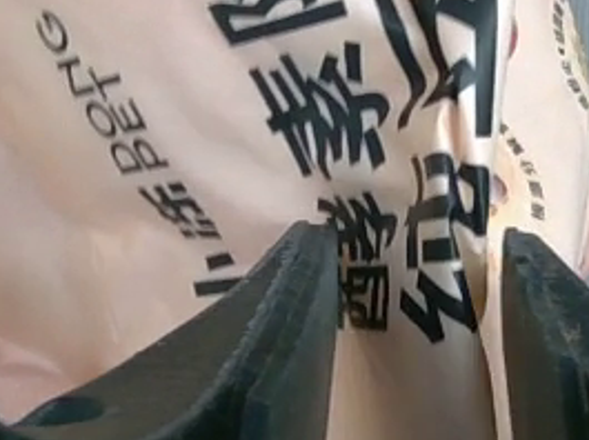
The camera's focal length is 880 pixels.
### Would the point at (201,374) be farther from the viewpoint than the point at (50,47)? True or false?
False

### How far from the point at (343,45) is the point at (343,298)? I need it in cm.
4.1 cm

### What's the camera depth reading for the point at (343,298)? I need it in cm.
14.5 cm

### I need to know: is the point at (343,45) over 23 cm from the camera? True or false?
False

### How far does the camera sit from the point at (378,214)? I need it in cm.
13.7 cm

